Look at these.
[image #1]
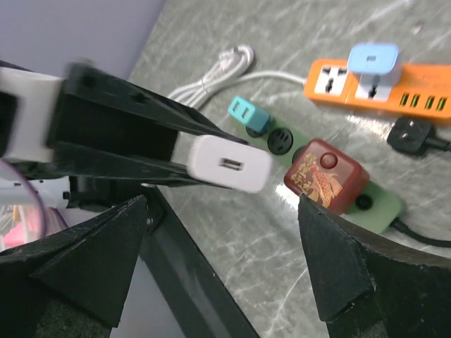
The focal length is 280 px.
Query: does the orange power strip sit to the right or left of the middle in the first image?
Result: Right.
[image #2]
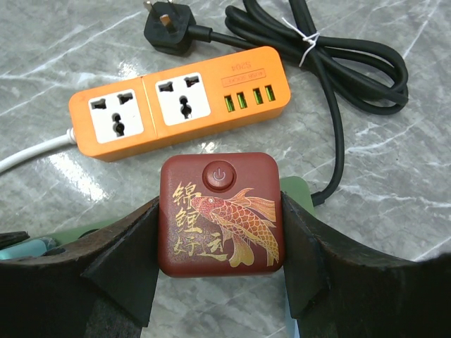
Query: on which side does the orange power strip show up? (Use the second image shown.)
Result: Left.
